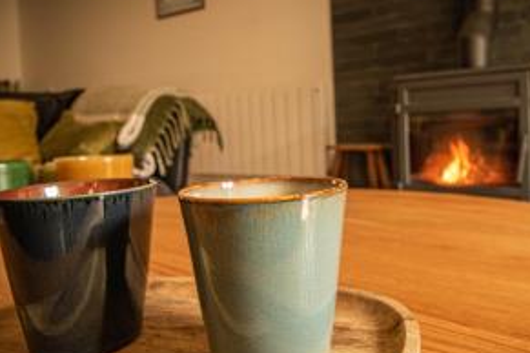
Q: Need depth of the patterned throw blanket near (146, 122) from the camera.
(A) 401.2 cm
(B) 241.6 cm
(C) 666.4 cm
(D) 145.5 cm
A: B
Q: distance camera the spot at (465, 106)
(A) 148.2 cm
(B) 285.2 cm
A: B
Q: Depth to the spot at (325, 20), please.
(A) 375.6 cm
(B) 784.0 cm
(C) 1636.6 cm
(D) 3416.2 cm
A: A
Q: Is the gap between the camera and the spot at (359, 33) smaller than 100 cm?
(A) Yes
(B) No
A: B
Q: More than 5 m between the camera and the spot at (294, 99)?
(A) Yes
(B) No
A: B
